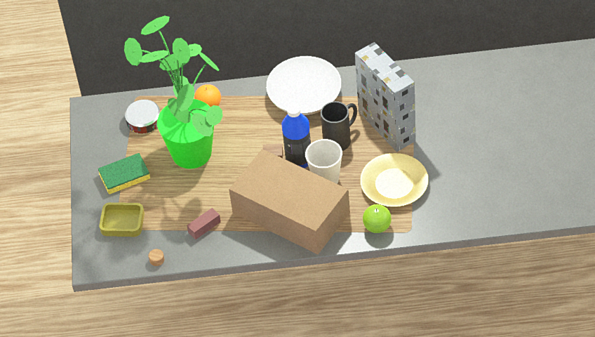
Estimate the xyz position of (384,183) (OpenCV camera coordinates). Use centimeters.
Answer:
(20.1, 3.5, 403.8)

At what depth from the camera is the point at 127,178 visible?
13.359 ft

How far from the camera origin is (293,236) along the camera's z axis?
393.5cm

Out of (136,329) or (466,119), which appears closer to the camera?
(466,119)

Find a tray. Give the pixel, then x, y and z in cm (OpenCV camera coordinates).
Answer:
(121, 219), at (-40.6, 11.7, 402.5)

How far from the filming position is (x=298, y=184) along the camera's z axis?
3.945 meters

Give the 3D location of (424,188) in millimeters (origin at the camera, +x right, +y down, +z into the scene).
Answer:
(291, 46, 4004)

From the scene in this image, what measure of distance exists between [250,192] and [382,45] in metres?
0.809

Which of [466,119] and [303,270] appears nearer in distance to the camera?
[466,119]

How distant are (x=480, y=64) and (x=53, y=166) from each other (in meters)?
1.435

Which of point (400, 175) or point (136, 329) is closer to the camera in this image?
point (400, 175)

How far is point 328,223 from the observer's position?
3.905 meters

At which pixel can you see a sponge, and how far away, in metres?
(123, 173), 4.082 metres

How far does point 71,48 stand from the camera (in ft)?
14.695

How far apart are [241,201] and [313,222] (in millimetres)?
188

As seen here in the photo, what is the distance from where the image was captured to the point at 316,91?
13.866 feet

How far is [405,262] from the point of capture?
4.773 metres

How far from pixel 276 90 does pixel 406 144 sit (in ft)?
1.167

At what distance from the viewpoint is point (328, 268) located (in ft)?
15.673
